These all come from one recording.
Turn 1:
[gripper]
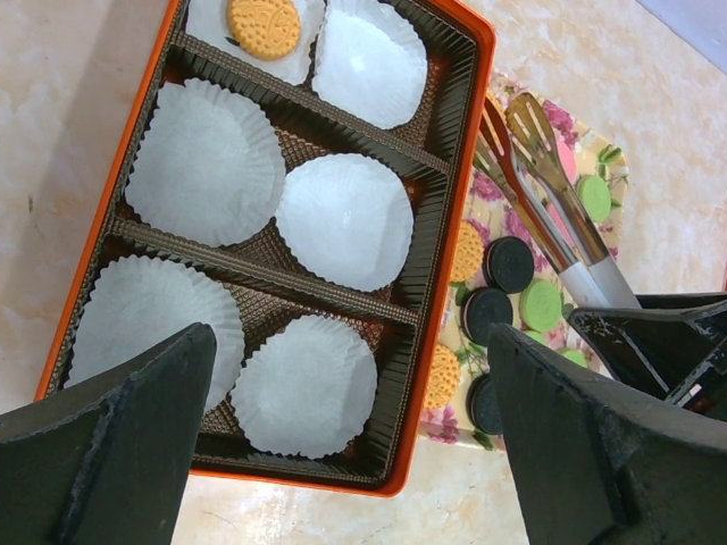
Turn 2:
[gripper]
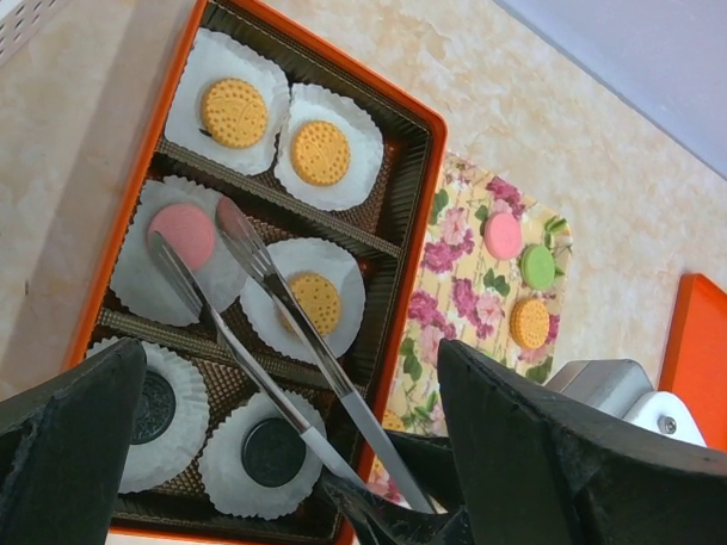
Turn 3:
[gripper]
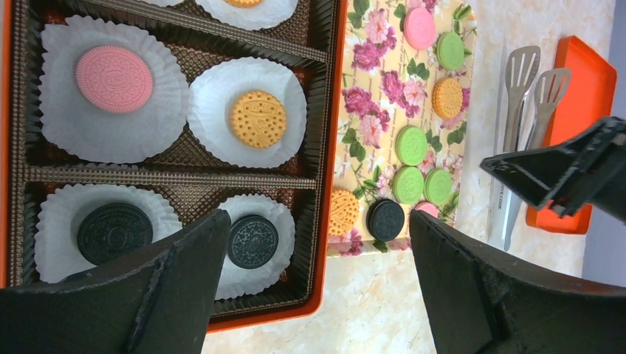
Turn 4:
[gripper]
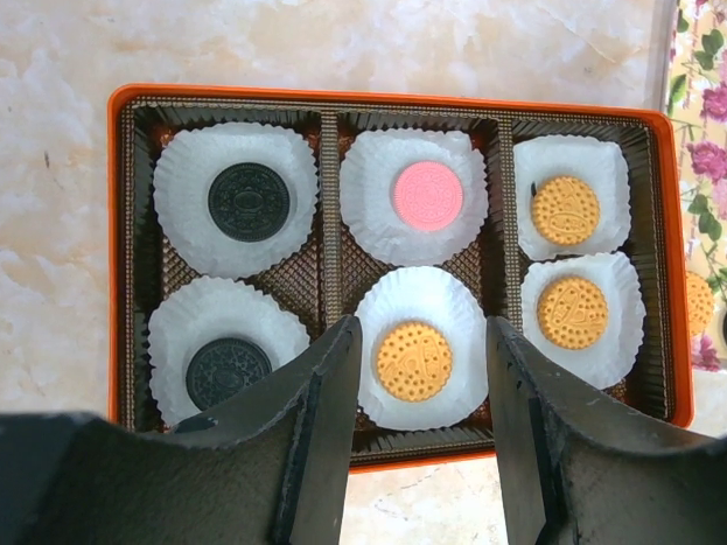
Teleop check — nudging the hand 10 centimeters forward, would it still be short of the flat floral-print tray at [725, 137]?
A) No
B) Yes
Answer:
B) Yes
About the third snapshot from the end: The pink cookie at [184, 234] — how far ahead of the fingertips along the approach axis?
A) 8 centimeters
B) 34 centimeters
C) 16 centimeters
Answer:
C) 16 centimeters
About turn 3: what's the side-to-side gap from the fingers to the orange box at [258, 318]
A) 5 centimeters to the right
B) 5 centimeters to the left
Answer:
B) 5 centimeters to the left
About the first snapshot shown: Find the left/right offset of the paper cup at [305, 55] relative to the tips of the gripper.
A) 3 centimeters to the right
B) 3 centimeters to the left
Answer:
B) 3 centimeters to the left
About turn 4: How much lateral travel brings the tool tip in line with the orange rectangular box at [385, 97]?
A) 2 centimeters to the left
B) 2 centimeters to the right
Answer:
A) 2 centimeters to the left
